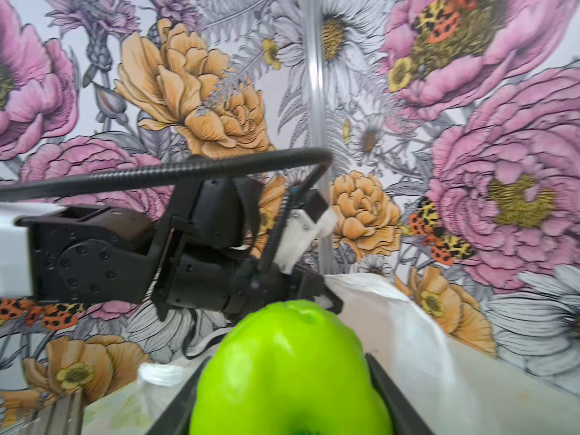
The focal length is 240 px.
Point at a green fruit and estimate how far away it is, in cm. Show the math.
Pixel: (270, 390)
Edge pixels: (205, 367), (367, 367)
Size in pixels = 367 − 205 = 162 px
True size ≈ 4.8 cm
Depth = focal length × true size / size in pixels = 240 × 4.8 / 162 = 7.1 cm
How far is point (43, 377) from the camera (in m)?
0.486
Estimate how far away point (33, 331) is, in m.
0.470
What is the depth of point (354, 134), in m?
0.689
